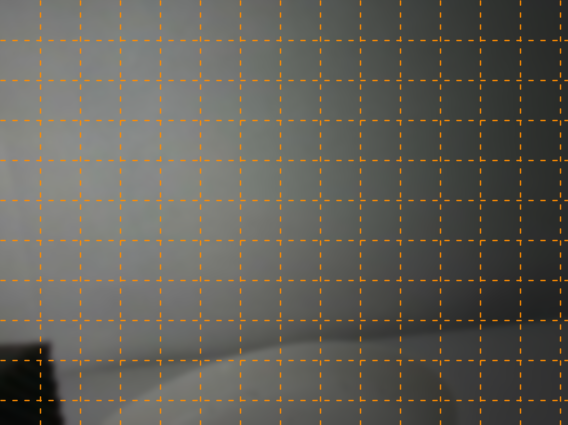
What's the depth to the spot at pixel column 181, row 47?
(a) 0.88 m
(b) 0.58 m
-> (b)
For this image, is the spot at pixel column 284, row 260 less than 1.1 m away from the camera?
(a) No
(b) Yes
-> (b)
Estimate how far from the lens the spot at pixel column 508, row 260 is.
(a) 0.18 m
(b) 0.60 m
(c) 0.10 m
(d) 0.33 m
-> (b)
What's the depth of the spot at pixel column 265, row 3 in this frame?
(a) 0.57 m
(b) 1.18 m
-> (a)
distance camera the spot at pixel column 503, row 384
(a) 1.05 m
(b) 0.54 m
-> (b)
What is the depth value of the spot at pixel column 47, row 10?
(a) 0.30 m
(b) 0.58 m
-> (b)
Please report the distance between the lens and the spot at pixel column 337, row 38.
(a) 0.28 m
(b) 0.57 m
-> (b)
